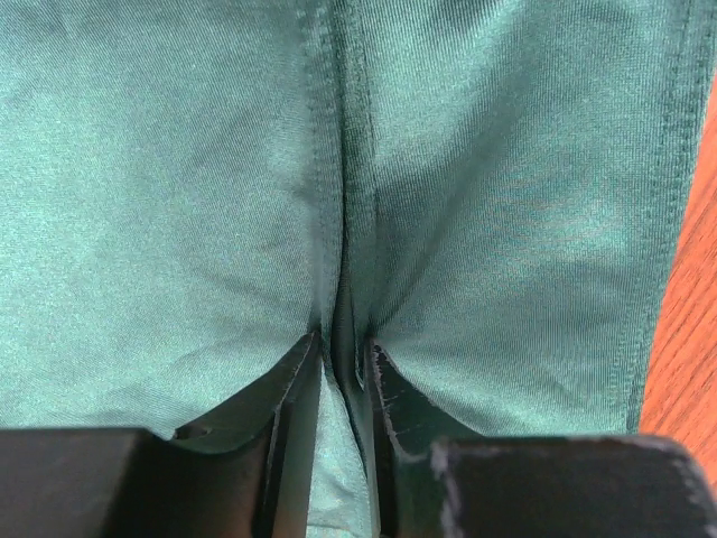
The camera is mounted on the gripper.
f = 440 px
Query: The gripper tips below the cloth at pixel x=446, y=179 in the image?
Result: yes
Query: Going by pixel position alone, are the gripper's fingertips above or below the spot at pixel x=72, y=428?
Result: above
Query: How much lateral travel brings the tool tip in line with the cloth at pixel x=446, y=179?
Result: right: 0.031 m
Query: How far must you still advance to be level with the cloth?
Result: around 0.020 m
